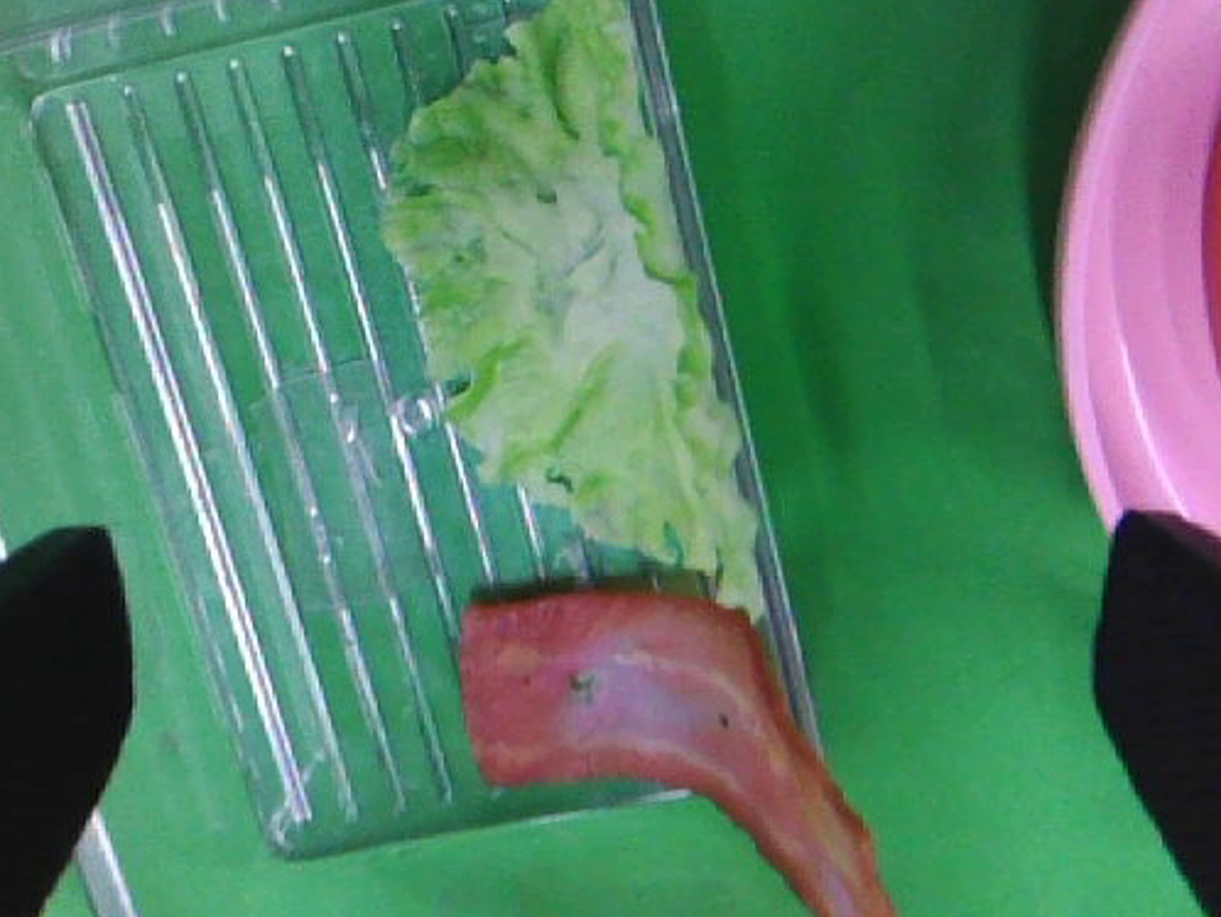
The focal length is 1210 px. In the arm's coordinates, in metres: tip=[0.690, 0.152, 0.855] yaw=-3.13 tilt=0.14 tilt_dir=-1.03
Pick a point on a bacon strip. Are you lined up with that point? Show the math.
Bacon strip: pixel (643, 695)
Spot straight below the gripper: (644, 304)
Error right in the image ≈ 0.002 m
Error up in the image ≈ -0.081 m
Image right, in the arm's axes = (cos(yaw), sin(yaw)) = (cos(-3.13), sin(-3.13)) = (-1.000, -0.012)
Image up, in the arm's axes = (-sin(yaw), cos(yaw)) = (0.012, -1.000)
Move = error right × image right + error up × image up = 0.002 × (-1.000, -0.012) + (-0.081) × (0.012, -1.000) = (-0.003, 0.081) m
Target = tip + move = (0.690, 0.152) + (-0.003, 0.081) = (0.687, 0.233) m
Distance to move = √((-0.003)² + 0.081²) = 0.081 m
Lined up (within 0.02 m)? 0.081 ≥ 0.02, so no
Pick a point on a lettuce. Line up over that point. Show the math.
Lettuce: pixel (557, 305)
Spot straight below the gripper: (644, 304)
Error right in the image ≈ -0.018 m
Error up in the image ≈ -0.001 m
Image right, in the arm's axes = (cos(yaw), sin(yaw)) = (cos(-3.13), sin(-3.13)) = (-1.000, -0.012)
Image up, in the arm's axes = (-sin(yaw), cos(yaw)) = (0.012, -1.000)
Move = error right × image right + error up × image up = -0.018 × (-1.000, -0.012) + (-0.001) × (0.012, -1.000) = (0.018, 0.001) m
Target = tip + move = (0.690, 0.152) + (0.018, 0.001) = (0.708, 0.153) m
Distance to move = √(0.018² + 0.001²) = 0.018 m
Already lined up (within 0.02 m)? 0.018 < 0.02, so yes
